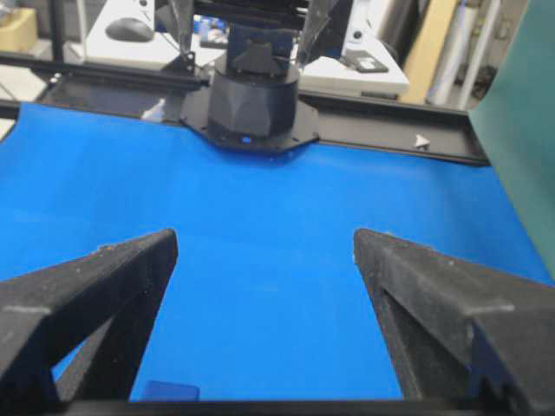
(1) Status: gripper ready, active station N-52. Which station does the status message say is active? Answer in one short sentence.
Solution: The active station is N-52.
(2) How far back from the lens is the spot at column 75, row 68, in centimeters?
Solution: 87.2 centimeters
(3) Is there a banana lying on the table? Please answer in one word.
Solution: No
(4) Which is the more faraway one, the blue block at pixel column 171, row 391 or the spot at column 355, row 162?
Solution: the spot at column 355, row 162
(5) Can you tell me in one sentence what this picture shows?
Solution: A gripper's two dark fingers are held over a bright blue work surface with a small blue block near the bottom edge, while a black robot base and assorted equipment stand at the back.
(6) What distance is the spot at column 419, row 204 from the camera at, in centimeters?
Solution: 73.3 centimeters
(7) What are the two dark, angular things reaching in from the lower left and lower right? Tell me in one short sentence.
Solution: They are the fingers of the gripper.
